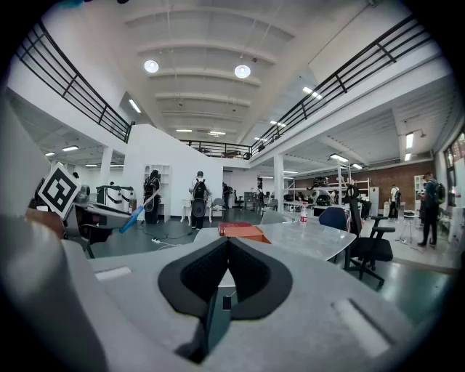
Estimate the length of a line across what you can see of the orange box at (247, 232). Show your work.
Actual size ≈ 26.0 cm
Edge pixels: (224, 228), (264, 235)
Size in the image = sqrt((264 - 224)^2 + (235 - 228)^2) = 41 px
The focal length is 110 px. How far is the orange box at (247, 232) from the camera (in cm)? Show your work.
Distance = focal length * actual size / size in the image = 110 * 26.0 / 41 = 69.8 cm
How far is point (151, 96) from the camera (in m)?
4.284
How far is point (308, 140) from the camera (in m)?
2.302
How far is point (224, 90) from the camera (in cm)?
468.3
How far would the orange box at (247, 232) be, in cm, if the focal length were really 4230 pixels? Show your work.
Distance = focal length * actual size / size in the image = 4230 * 26.0 / 41 = 2682.4 cm
